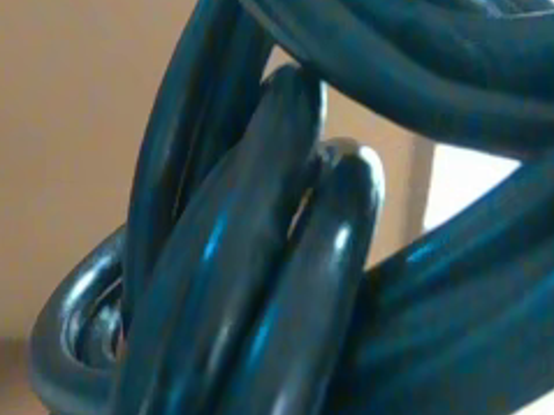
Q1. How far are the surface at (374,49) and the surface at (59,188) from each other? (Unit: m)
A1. About 0.737 m

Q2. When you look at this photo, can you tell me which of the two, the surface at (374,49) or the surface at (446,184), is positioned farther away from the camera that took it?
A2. The surface at (446,184)

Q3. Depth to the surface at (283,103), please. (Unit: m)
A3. About 0.089 m

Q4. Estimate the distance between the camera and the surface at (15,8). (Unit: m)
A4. About 0.704 m

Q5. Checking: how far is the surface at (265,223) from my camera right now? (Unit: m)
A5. About 0.080 m

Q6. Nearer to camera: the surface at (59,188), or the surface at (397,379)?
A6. The surface at (397,379)

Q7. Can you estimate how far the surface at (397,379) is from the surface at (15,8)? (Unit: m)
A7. About 0.716 m

